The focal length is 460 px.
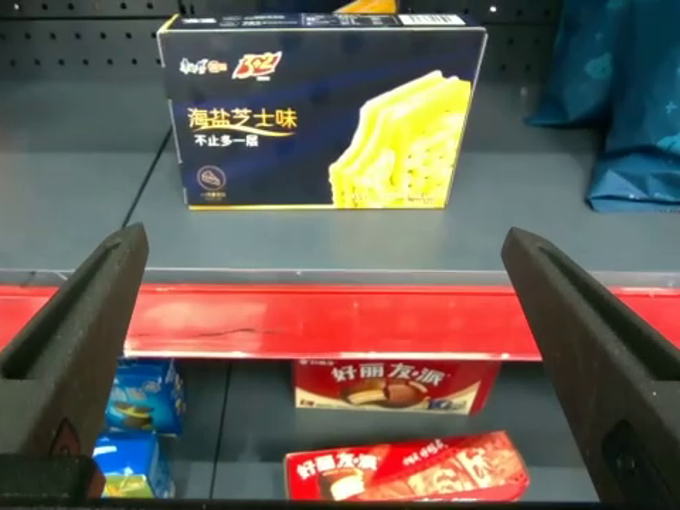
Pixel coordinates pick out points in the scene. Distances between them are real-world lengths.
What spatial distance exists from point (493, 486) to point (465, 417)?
18.0 cm

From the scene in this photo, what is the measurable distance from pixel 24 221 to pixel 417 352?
293 millimetres

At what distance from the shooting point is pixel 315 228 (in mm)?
339

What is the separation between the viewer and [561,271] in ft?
0.37

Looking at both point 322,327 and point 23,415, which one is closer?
point 23,415

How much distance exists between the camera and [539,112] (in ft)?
1.64

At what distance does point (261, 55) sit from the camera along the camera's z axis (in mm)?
292

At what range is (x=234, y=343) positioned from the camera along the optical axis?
31.0cm

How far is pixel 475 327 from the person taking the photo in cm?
31.3

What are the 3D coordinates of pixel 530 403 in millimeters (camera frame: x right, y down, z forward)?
(312, 245, 796)

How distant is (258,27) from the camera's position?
0.28 metres

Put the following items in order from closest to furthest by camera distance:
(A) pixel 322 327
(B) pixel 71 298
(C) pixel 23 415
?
(C) pixel 23 415 < (B) pixel 71 298 < (A) pixel 322 327

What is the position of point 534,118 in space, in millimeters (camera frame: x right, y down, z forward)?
(197, -140, 492)

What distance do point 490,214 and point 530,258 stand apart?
251 millimetres

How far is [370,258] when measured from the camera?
0.31m

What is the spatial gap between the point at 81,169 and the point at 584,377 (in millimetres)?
399

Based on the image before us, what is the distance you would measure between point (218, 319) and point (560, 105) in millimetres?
400

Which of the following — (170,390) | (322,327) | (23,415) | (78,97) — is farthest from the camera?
(170,390)

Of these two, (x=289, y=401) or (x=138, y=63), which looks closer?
(x=138, y=63)

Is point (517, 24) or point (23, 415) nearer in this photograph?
point (23, 415)

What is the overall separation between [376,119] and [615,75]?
24.6cm

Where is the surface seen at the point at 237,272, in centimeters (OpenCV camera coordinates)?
(-6.7, 1.2, 29.6)

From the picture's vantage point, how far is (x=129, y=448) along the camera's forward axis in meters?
0.56
